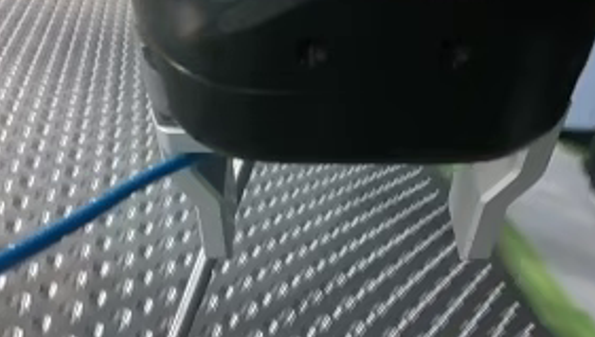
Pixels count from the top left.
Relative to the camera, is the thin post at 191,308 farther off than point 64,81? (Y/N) N
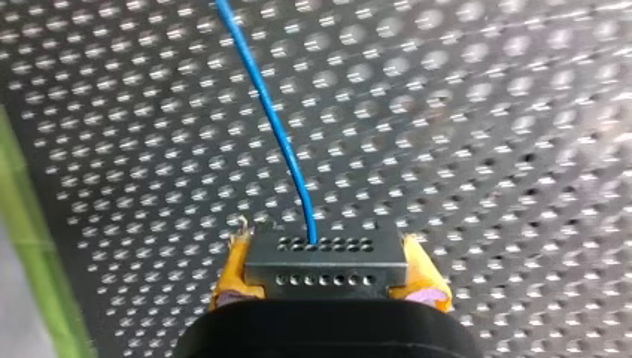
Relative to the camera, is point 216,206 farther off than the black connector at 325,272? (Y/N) Y
